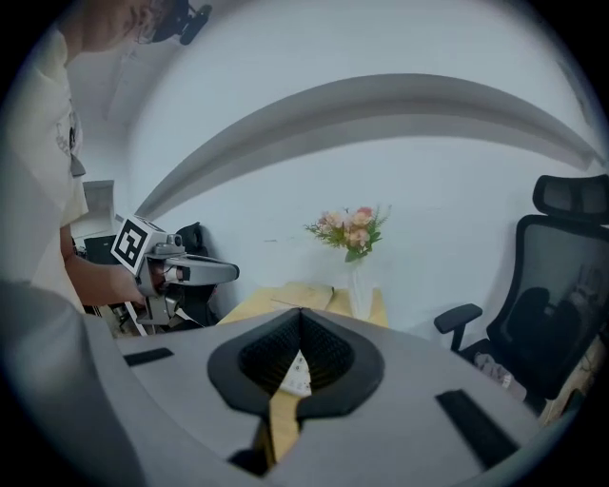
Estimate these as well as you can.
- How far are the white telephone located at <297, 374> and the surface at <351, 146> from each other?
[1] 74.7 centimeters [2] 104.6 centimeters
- 1
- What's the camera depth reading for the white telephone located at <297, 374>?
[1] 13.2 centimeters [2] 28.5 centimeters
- 2
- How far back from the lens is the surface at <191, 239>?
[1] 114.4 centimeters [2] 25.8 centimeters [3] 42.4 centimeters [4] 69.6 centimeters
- 4
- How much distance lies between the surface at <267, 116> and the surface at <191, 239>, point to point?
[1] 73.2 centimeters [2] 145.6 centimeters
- 1
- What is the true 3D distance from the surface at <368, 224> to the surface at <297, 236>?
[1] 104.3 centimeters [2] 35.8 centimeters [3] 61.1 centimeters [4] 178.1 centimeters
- 2
